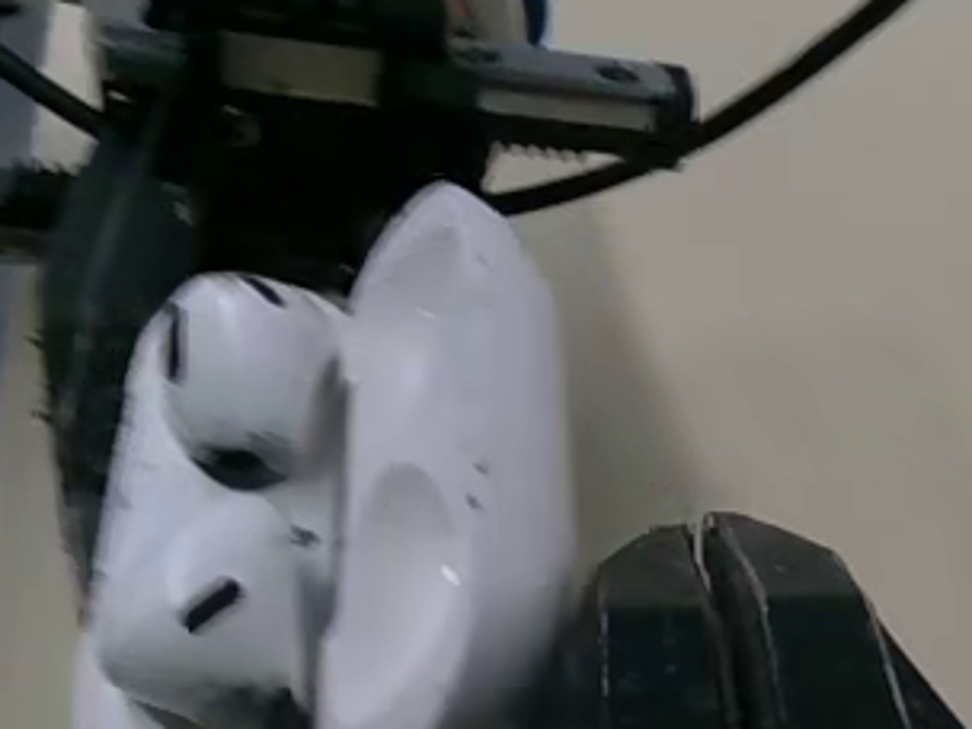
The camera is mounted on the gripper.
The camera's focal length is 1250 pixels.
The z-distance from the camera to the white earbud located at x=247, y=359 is 9 cm.
